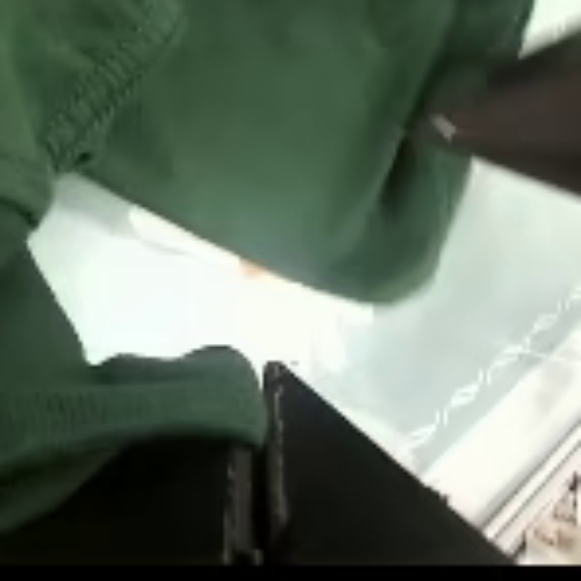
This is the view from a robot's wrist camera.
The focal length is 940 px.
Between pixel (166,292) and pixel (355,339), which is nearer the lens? It's pixel (166,292).
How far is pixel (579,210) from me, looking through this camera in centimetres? Depth: 44.4 centimetres.
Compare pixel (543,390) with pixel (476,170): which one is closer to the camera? The closer one is pixel (476,170).
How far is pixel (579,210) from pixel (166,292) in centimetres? About 25.0 centimetres.
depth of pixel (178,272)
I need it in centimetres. Estimated at 26.6 centimetres.
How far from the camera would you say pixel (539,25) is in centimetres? Roughly 38.3 centimetres.
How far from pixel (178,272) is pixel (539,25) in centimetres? Around 20.5 centimetres, point to point.
